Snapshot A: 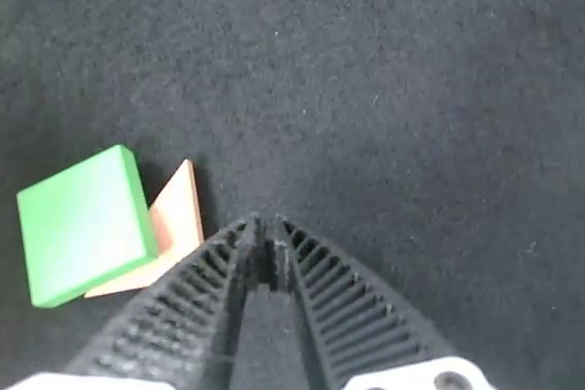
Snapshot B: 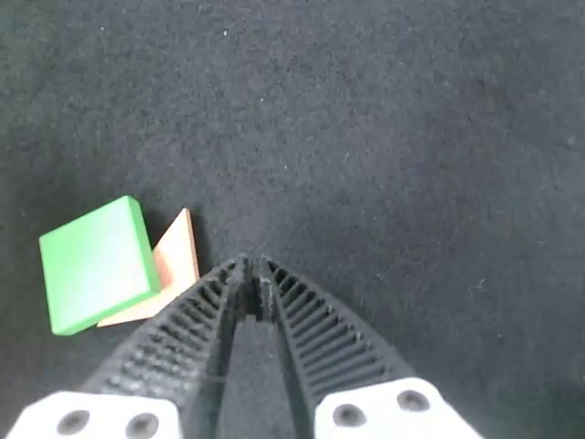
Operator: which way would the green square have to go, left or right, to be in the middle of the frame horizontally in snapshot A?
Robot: Right.
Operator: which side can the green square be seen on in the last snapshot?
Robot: Left.
